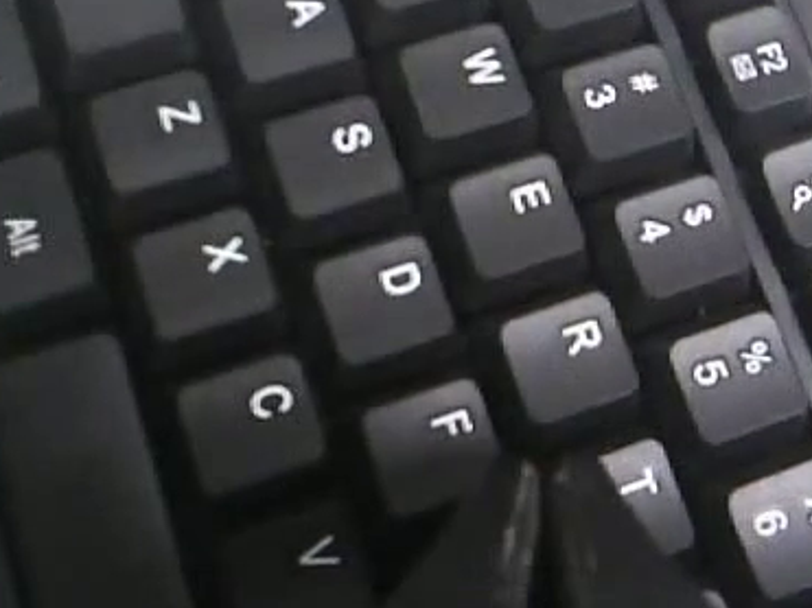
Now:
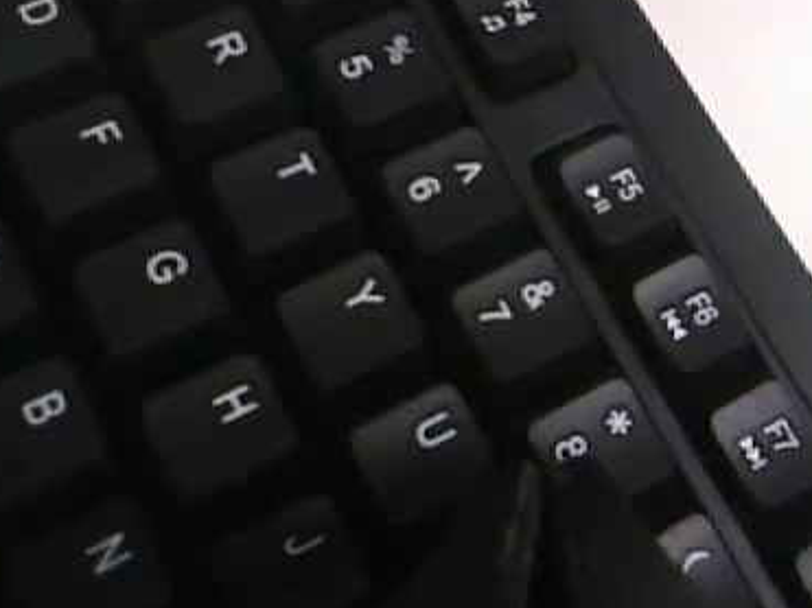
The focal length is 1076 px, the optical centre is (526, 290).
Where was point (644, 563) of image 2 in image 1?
on the gripper
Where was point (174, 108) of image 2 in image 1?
[524, 401]
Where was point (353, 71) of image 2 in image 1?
[707, 375]
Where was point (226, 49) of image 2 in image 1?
[580, 337]
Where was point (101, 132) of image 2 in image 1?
[451, 420]
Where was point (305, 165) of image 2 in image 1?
[650, 479]
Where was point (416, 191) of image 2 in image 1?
[763, 523]
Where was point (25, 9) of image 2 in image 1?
[386, 274]
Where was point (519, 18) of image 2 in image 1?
out of view
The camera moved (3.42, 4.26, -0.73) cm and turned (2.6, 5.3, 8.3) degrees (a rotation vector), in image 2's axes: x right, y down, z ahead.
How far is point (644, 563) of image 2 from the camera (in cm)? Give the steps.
Same point in image 1: it moves with the camera, so can't triangulate
Depth ≈ 9.1 cm
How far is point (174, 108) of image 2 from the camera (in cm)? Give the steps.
Same point in image 1: (524, 401)
Lens distortion: small
Without the rotation = (524, 401) rotated by (-2.6, -5.3, -8.3) degrees = (444, 457)
Shift in y = 457 − 108 = 349 px
Pixels from centre = 457 − 290 = 167 px
Depth = (focal length × move down − pixels from centre × move ahead) / shift = (1076 × 4.26 − 167 × (-0.73)) / 349 = (4583.76 − (-121.91)) / 349 = 4705.67 / 349 = 13.5 cm
